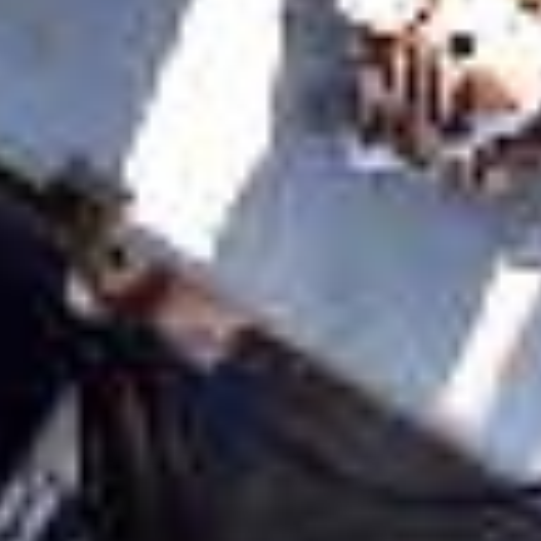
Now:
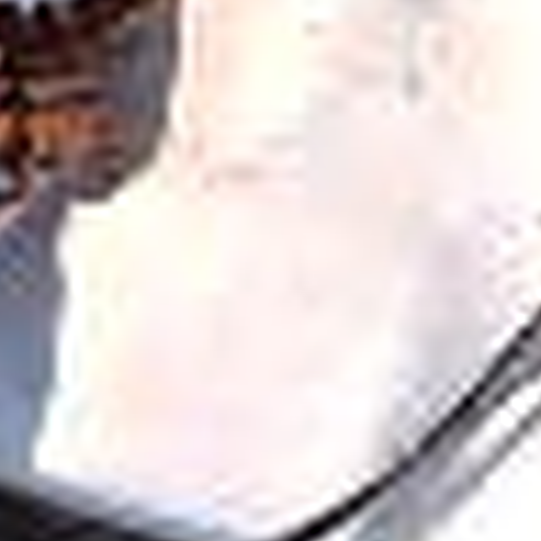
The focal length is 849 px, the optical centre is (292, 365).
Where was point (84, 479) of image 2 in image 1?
[468, 413]
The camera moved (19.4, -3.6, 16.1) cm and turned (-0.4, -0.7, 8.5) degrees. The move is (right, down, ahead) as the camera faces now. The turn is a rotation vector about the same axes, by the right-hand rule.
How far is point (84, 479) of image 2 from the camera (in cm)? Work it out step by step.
Match in image 1: (468, 413)
Lens distortion: small
Corrected for the turn = (468, 413) rotated by (0.4, 0.7, -8.5) degrees = (484, 380)
Shift in x = 484 − 84 = 400 px
Pixels from centre = 484 − 292 = 192 px
Depth = (focal length × move right − pixels from centre × move ahead) ÷ shift = (849 × 19.4 − 192 × 16.1) ÷ 400 = (16470.6 − 3091.2) ÷ 400 = 13379.4 ÷ 400 = 33.4 cm
